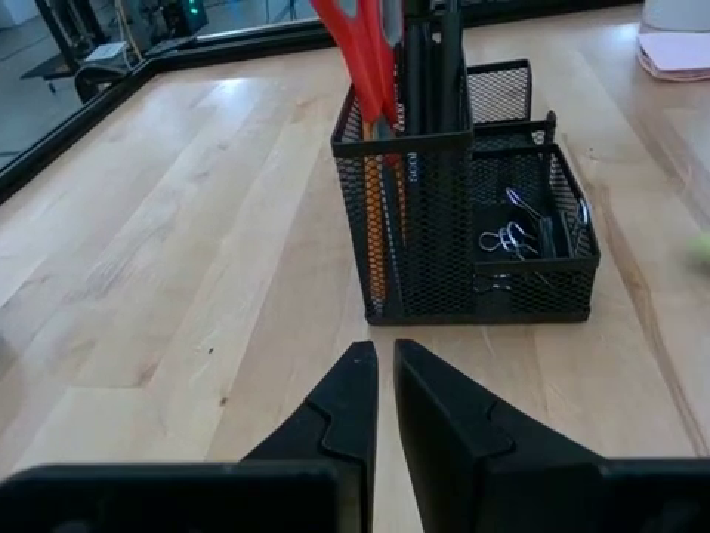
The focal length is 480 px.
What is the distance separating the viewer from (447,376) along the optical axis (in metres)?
0.09

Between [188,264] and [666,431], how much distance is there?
26.6 centimetres

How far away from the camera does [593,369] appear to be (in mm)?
205

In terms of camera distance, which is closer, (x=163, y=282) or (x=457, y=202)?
(x=457, y=202)

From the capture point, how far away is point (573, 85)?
1.374ft

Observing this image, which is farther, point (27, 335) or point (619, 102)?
point (619, 102)

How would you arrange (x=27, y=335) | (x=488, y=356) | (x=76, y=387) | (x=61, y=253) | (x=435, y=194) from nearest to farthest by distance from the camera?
(x=435, y=194), (x=488, y=356), (x=76, y=387), (x=27, y=335), (x=61, y=253)

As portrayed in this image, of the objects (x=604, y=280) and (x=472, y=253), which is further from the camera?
(x=604, y=280)

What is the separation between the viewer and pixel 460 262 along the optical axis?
216 millimetres

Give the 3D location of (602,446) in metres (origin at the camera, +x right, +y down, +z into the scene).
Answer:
(0.091, 0.067, 0.179)

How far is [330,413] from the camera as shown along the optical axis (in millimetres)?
70

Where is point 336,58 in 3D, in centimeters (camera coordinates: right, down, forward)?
(-2.3, -25.4, 58.6)

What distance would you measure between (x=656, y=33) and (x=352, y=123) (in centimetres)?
37.6

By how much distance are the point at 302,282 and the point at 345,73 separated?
34.5 cm

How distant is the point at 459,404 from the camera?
0.07m

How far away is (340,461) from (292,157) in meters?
0.37

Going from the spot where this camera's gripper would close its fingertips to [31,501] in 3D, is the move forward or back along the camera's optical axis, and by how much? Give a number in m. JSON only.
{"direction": "back", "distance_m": 0.075}

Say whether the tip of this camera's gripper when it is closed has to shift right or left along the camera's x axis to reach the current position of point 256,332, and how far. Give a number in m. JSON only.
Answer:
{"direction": "left", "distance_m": 0.058}

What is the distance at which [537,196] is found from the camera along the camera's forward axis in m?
0.28

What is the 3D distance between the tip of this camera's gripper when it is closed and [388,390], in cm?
10.9

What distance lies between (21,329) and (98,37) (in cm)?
421.7

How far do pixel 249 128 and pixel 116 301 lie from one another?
0.783 ft

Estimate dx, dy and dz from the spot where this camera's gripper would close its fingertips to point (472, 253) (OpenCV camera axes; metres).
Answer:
(0.046, -0.026, 0.104)

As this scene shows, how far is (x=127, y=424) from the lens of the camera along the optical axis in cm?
21.9

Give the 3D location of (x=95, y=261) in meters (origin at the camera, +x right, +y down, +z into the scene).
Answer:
(-0.184, -0.004, 0.331)

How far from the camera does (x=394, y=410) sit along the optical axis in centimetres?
20.4

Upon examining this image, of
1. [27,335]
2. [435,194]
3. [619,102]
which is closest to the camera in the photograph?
[435,194]
